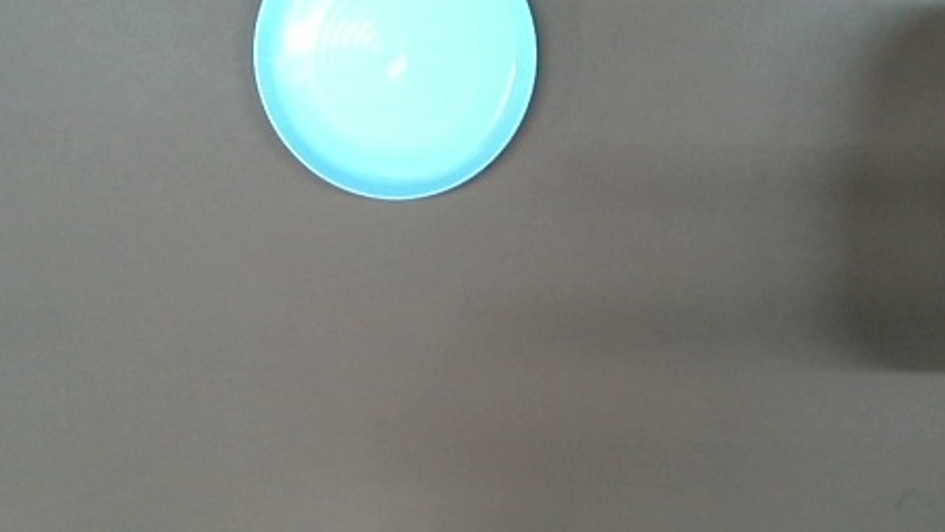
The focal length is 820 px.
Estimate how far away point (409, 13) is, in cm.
53.6
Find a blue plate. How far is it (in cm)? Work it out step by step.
Location: (394, 38)
Edge pixels: (254, 53), (535, 53)
Span in the image = 535 − 254 = 281 px
True span ≈ 18.5 cm
Distance from the camera = focal length × true span / span in the image = 820 × 18.5 / 281 = 54.0 cm
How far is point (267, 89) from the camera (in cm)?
54.0
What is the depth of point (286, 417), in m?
0.607
